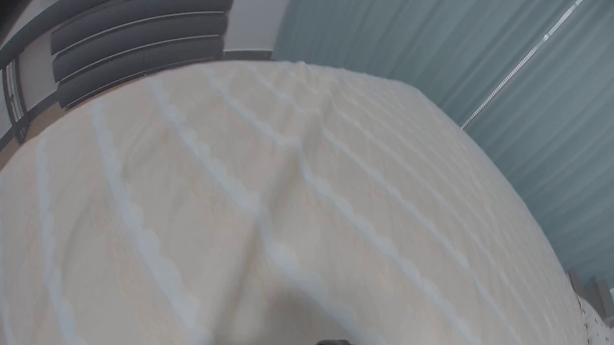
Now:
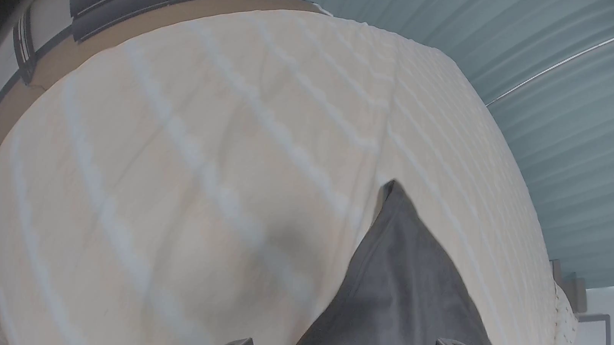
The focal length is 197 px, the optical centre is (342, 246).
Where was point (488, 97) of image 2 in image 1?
[464, 115]
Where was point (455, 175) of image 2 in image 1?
[426, 215]
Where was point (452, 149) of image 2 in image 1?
[419, 180]
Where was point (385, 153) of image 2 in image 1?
[290, 209]
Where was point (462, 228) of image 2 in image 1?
[444, 291]
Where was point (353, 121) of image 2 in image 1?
[243, 174]
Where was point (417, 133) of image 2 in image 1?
[359, 170]
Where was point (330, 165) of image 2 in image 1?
[187, 249]
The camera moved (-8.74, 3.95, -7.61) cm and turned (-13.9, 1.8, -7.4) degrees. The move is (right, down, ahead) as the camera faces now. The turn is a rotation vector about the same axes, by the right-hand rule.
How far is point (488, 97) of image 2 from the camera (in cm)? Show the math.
Match in image 1: (464, 115)
Lens distortion: too large to triangulate
Estimated depth ≈ 82.2 cm
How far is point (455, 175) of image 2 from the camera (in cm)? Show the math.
Match in image 1: (426, 215)
Lens distortion: too large to triangulate
Estimated depth ≈ 29.3 cm
